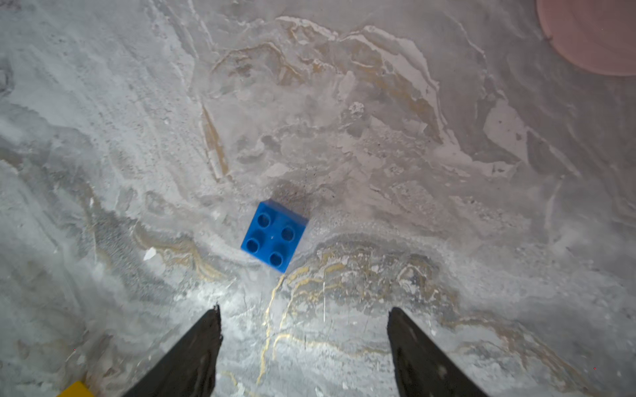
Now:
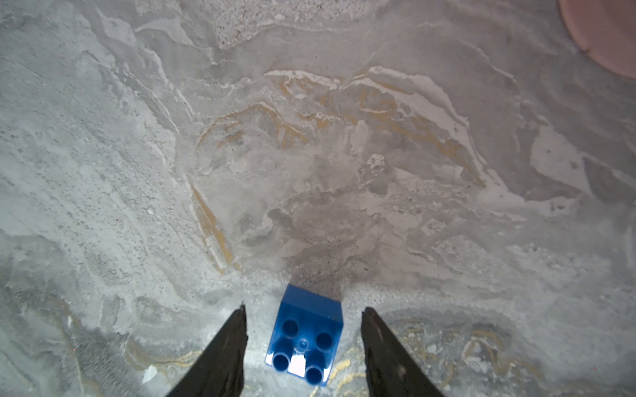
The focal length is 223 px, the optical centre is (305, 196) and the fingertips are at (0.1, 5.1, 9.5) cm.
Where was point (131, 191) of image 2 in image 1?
[153, 102]
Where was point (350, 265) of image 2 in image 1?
[321, 191]
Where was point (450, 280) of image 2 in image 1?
[399, 216]
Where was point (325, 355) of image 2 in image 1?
[286, 245]
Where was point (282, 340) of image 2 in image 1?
[256, 230]
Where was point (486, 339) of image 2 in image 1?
[419, 268]
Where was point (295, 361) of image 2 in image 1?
[263, 248]
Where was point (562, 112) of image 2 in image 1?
[518, 90]
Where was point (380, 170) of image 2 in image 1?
[358, 116]
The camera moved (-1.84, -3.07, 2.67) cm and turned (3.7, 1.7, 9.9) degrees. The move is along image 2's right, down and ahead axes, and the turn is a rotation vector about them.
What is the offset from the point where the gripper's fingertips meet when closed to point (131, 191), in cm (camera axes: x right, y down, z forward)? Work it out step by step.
Match in image 1: (153, 102)
Lens distortion: small, but non-square pixels can throw off triangulation
Depth ~ 13.8 cm
Right of the camera = (x - centre x) * depth / focal length = (131 - 305) * 13.8 / 223 = -10.8 cm
Down from the camera = (y - centre y) * depth / focal length = (191 - 196) * 13.8 / 223 = -0.3 cm
From the fingertips = (right, down, depth) - fingertips = (-10.8, -0.3, 13.8) - (0.1, 5.1, 9.5) = (-10.9, -5.4, 4.3) cm
Would closing now pinch that exact spot? no
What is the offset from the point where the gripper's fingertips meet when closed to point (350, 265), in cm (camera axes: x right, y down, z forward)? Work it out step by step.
Match in image 1: (321, 191)
Lens distortion: small
With the camera's turn undone = (321, 191) rotated by (-3.7, -1.7, -9.9) degrees = (315, 203)
Parallax in y = 203 - 265 = -62 px
Pixels from centre = 203 - 196 = 7 px
Depth = (focal length * move down - pixels from centre * move ahead) / parallax = (223 * (-3.07) - 7 * 2.67) / (-62) = (-684.61 - 18.69) / (-62) = -703.3 / (-62) = 11.3 cm
Right of the camera ~ 2.3 cm
Down from the camera ~ 3.3 cm
From the fingertips = (right, down, depth) - fingertips = (2.3, 3.3, 11.3) - (0.1, 5.1, 9.5) = (2.2, -1.8, 1.8) cm
Would closing now pinch that exact spot? no
